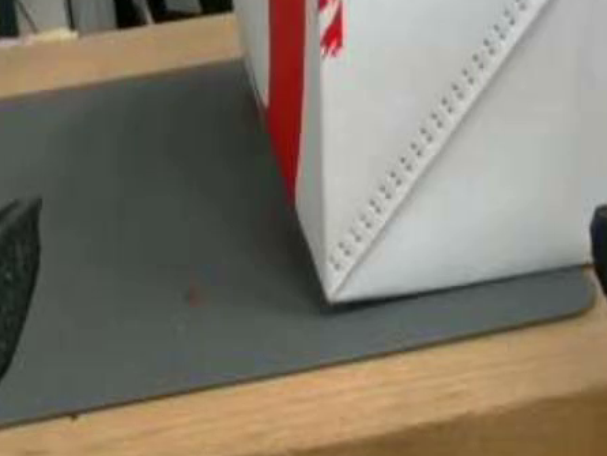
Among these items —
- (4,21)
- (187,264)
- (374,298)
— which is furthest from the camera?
(4,21)

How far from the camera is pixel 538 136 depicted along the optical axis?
23.9 cm

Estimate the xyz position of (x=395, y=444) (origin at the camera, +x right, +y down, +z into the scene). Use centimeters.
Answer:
(2.8, 5.0, 20.7)

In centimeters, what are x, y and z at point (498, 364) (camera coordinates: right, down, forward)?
(6.4, 3.4, 22.5)

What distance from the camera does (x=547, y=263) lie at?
0.26m

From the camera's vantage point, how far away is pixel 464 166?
0.779 feet

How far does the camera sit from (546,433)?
0.21 m

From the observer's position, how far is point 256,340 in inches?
9.83

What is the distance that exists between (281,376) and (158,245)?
4.43 inches

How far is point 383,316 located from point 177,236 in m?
0.12

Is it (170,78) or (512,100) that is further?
(170,78)

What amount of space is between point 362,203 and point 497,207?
0.05 metres

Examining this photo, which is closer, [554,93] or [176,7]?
[554,93]

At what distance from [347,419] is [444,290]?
2.68 inches

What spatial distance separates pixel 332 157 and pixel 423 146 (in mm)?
32

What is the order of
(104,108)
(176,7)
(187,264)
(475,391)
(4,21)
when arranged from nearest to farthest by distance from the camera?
(475,391), (187,264), (104,108), (4,21), (176,7)

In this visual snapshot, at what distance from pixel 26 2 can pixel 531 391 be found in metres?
1.82

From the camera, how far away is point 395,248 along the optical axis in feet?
0.80

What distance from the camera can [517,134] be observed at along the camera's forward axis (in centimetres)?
23.7

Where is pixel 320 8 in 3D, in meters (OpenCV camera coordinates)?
(0.005, -0.052, 0.206)

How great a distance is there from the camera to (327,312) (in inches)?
10.19

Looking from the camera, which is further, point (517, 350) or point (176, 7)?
point (176, 7)

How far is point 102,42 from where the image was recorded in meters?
0.75
